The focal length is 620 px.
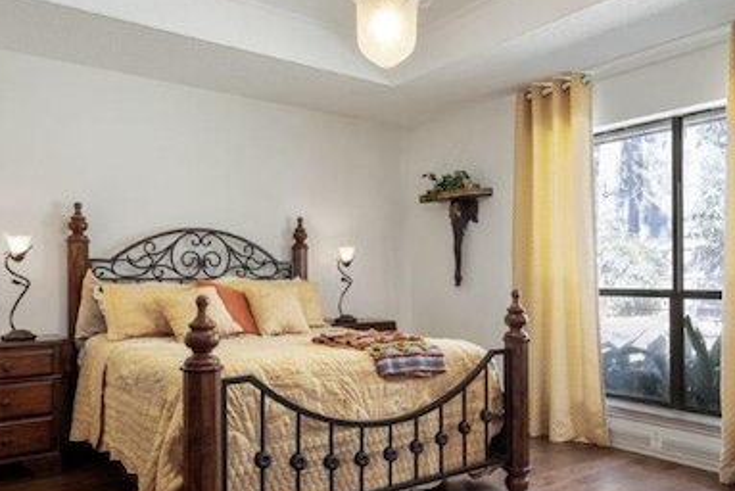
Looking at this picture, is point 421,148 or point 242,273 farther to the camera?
point 421,148

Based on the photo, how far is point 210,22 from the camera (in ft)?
11.6

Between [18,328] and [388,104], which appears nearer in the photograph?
[18,328]

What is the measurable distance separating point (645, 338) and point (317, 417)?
2.55m

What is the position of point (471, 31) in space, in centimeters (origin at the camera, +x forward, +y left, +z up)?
(378, -62, 127)

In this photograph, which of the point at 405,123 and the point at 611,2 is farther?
the point at 405,123

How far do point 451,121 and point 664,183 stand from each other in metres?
1.80

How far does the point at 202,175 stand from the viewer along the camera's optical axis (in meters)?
4.40

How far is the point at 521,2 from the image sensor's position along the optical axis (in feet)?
11.4

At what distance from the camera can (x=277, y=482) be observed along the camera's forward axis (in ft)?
7.70

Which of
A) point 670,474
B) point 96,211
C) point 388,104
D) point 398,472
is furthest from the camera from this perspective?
point 388,104

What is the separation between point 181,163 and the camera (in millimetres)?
4319

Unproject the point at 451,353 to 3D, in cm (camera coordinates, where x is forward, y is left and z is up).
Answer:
(294, -40, -52)

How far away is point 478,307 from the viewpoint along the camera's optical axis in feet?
15.8

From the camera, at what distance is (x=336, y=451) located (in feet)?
8.24

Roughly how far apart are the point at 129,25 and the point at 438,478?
2750 mm

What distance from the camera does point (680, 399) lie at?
374cm

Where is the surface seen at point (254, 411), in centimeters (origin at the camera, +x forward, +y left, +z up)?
(230, 42, -62)

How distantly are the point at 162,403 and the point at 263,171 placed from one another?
2.61m

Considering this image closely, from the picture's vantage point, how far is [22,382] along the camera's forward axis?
3.27 meters

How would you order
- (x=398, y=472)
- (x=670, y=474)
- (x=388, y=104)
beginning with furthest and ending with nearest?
(x=388, y=104) > (x=670, y=474) > (x=398, y=472)

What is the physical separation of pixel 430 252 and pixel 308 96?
5.39 feet

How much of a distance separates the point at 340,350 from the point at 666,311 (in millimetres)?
2238
